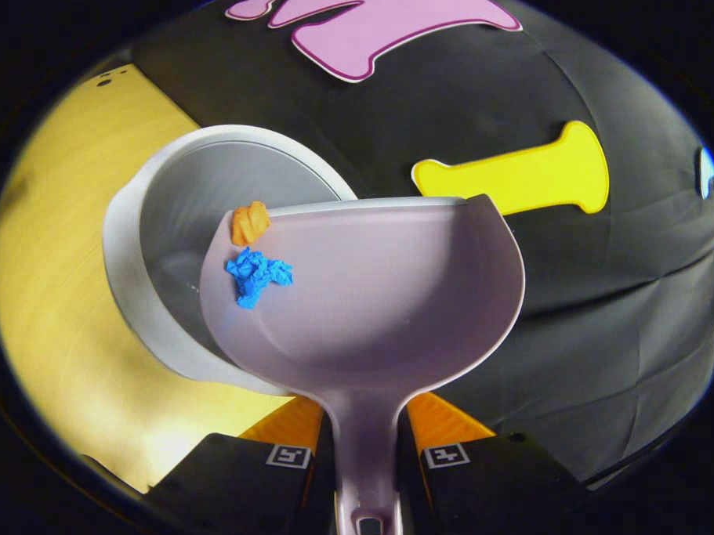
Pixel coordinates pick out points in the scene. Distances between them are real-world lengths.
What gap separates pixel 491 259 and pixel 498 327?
0.058 meters

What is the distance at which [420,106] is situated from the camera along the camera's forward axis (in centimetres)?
23.8

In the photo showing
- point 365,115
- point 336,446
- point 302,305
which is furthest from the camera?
point 365,115

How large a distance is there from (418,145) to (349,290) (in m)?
0.247

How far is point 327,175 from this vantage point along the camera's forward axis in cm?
23.2

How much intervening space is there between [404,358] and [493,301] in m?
0.068

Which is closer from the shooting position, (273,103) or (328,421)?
(328,421)

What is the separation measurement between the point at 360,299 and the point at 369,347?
3.5 cm

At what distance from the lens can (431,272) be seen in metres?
0.164

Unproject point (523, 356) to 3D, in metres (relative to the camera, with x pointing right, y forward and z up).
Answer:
(0.373, 0.438, -0.222)

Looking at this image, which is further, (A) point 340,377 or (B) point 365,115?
(B) point 365,115

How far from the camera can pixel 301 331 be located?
0.508ft

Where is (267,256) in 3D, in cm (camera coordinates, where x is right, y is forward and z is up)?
(-6.7, 18.0, 1.0)

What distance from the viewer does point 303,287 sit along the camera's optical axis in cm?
16.8

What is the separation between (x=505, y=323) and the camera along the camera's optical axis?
115 millimetres

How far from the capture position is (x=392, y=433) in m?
0.083

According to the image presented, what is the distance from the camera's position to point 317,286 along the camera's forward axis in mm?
167

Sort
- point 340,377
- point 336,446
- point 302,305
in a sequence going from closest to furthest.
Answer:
1. point 336,446
2. point 340,377
3. point 302,305

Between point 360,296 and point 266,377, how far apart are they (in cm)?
8.3

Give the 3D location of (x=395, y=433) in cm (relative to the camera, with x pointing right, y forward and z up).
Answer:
(1.6, 8.3, -7.9)

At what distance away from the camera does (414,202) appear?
0.180 metres

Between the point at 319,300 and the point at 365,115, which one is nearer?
the point at 319,300

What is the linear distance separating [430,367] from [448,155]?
28.6 cm
